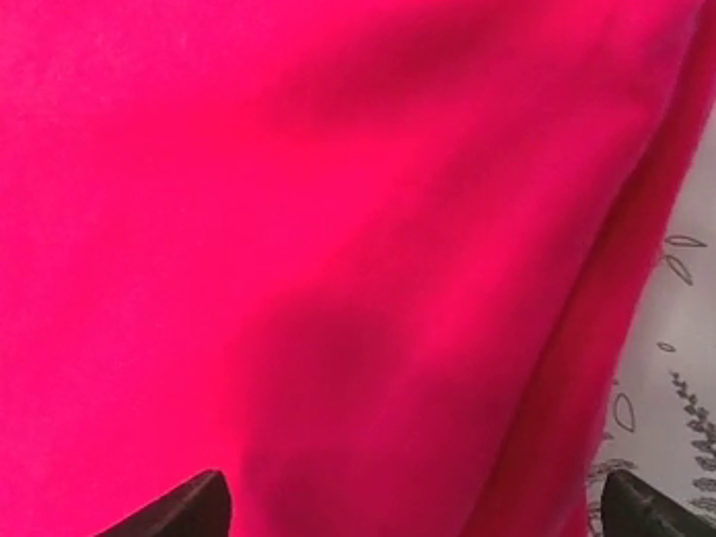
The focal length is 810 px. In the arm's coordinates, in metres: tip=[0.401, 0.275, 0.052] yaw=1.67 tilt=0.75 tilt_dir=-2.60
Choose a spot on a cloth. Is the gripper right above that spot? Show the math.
Cloth: pixel (276, 186)
Going straight down, the gripper lands at: (442, 466)
Offset right in the image ~ -0.035 m
Offset up in the image ~ 0.056 m
Image right, in the arm's axes = (cos(yaw), sin(yaw)) = (cos(1.67), sin(1.67)) = (-0.099, 0.995)
Image up, in the arm's axes = (-sin(yaw), cos(yaw)) = (-0.995, -0.099)
Move = offset right * image right + offset up * image up = -0.035 * (-0.099, 0.995) + 0.056 * (-0.995, -0.099) = (-0.052, -0.040) m
Goal = tip + move = (0.401, 0.275) + (-0.052, -0.040) = (0.349, 0.235) m
Distance to move = sqrt((-0.052)**2 + (-0.040)**2) = 0.066 m
Lined up (within 0.02 m)? 0.066 >= 0.02, so no
